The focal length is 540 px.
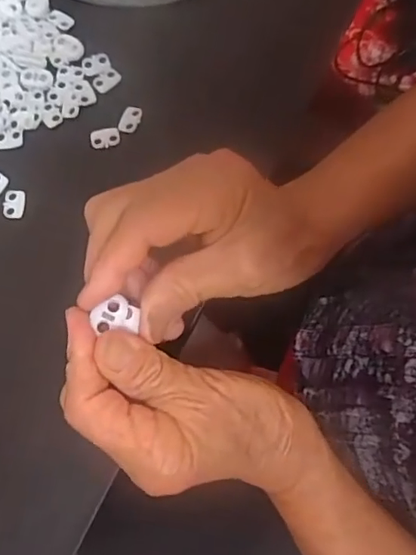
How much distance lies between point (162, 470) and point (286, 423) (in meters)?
0.06

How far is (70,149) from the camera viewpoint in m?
0.35

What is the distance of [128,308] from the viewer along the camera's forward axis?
0.796ft

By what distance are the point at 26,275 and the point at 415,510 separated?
270mm

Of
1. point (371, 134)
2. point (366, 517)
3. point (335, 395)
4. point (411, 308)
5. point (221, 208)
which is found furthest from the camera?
point (335, 395)

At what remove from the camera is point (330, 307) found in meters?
0.43

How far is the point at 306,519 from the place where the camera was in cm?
25.2

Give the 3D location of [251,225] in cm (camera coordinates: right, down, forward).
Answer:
(1.8, -2.2, 23.2)

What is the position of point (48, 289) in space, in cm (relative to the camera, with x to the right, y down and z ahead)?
(-9.8, 0.8, 32.8)

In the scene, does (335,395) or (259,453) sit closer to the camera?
(259,453)

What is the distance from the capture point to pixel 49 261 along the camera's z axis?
1.090 feet

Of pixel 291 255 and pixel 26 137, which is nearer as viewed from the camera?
pixel 291 255

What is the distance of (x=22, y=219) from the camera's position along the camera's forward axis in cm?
33.5

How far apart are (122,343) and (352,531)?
139 millimetres

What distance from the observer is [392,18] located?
2.485 ft

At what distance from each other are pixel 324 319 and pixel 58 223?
22.2 cm

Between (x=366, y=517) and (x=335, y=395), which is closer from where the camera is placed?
(x=366, y=517)

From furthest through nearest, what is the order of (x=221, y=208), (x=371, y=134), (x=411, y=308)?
(x=411, y=308) → (x=371, y=134) → (x=221, y=208)

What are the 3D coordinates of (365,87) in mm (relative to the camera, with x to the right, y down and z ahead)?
(207, -250, 737)

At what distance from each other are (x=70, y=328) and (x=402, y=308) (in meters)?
0.22

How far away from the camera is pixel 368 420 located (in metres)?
0.36

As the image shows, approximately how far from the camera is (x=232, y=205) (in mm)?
227
